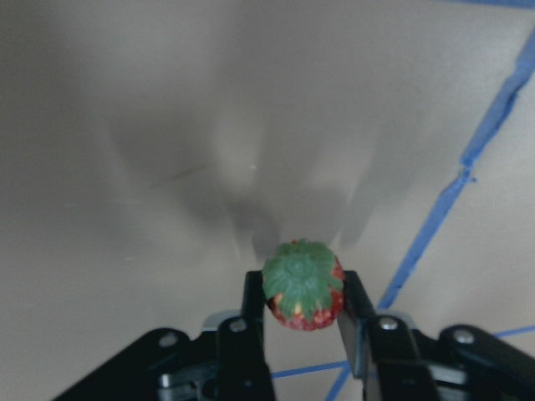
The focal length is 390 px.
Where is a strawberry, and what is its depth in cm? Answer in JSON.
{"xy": [303, 277], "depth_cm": 13.7}
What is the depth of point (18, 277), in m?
0.134
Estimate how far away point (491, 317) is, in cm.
27.1
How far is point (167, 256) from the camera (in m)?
0.144
